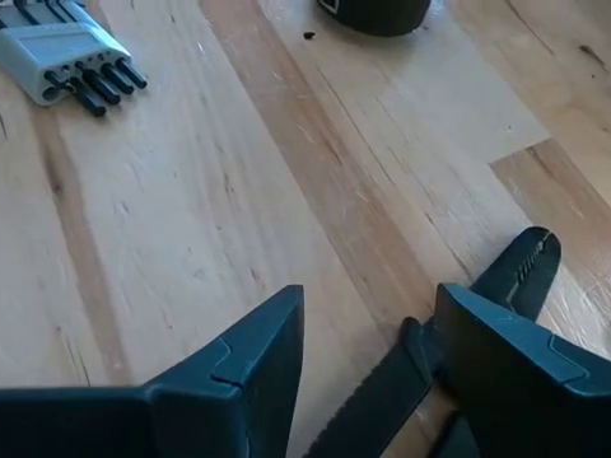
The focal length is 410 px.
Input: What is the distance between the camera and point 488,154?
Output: 0.190 metres
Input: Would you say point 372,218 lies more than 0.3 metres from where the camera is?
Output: no
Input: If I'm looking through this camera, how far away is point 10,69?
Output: 0.176 metres
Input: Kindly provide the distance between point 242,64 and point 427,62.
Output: 0.095 metres
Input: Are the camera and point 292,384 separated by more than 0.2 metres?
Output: no
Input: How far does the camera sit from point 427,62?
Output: 0.213 metres
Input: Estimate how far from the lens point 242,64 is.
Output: 0.199 metres
